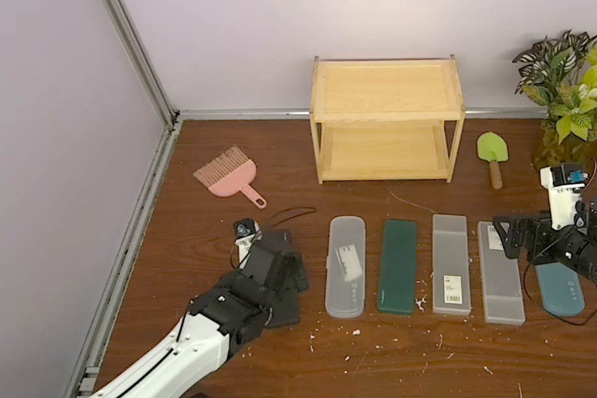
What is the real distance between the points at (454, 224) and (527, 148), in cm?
30.2
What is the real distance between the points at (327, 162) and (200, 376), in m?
0.621
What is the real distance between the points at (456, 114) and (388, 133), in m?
0.265
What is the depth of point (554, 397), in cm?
80.7
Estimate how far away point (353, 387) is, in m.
0.819
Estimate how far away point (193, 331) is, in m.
0.561
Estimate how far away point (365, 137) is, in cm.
116.0
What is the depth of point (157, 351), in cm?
52.1
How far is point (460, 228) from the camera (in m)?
0.992
